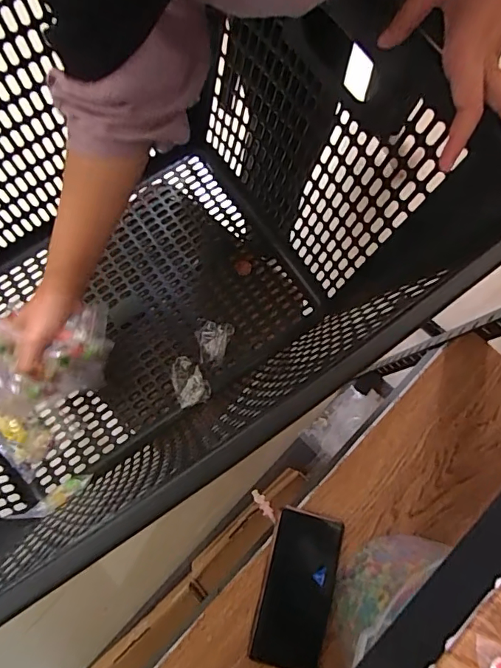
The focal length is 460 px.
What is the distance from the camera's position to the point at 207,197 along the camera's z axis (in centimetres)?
63.7

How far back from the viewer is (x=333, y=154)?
18.26 inches

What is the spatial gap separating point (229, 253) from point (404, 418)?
1.004ft

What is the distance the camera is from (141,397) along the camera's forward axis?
22.28 inches

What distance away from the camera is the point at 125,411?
0.561 metres

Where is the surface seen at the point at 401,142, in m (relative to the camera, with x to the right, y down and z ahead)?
(0.122, -0.156, 0.387)

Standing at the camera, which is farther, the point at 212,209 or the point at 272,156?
the point at 212,209

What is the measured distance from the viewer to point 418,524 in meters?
0.555

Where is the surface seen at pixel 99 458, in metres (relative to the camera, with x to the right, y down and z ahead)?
(-0.186, 0.153, 0.548)

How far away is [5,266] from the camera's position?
1.926 feet

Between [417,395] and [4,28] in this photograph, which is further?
[417,395]

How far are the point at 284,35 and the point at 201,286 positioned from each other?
0.293m

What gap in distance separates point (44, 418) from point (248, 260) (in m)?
0.328

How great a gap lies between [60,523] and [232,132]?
19.69 inches

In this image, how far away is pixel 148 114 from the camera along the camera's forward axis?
1.210ft

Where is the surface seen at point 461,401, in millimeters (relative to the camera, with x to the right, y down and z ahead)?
(260, 85, 593)

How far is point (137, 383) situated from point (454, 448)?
397 mm

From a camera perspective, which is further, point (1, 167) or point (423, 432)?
point (423, 432)

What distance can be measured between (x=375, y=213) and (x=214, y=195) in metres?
0.264

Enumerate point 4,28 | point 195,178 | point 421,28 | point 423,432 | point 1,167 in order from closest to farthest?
point 421,28
point 4,28
point 1,167
point 423,432
point 195,178

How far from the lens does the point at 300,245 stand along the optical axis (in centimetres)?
59.4

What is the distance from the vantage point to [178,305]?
0.597 meters

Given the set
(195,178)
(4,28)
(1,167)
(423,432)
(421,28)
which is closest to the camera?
(421,28)
